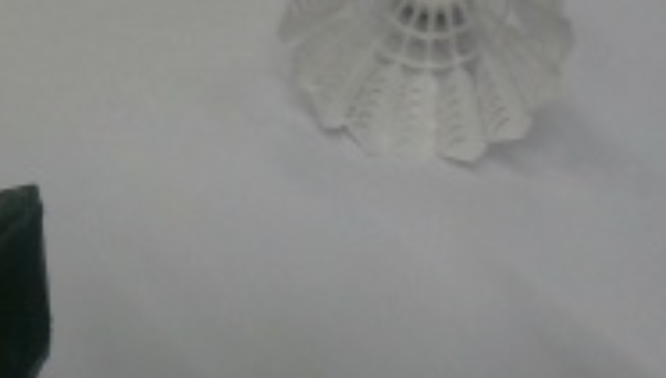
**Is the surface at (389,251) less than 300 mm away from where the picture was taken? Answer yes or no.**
Yes.

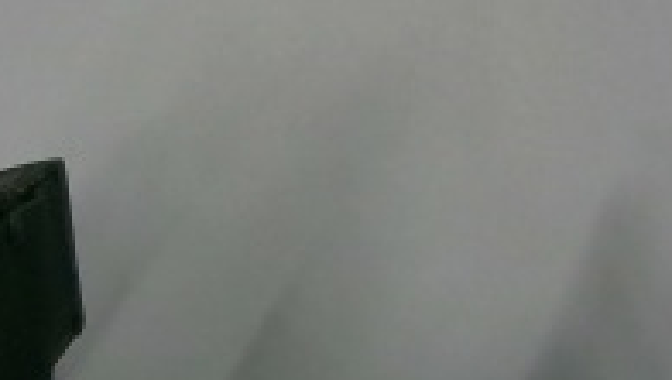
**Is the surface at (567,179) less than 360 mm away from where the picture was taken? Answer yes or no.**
Yes.

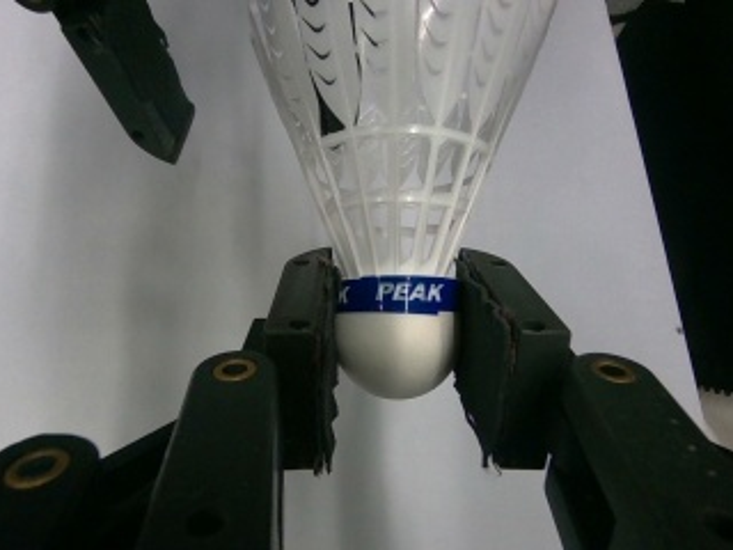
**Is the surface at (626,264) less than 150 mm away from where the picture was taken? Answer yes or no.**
No.

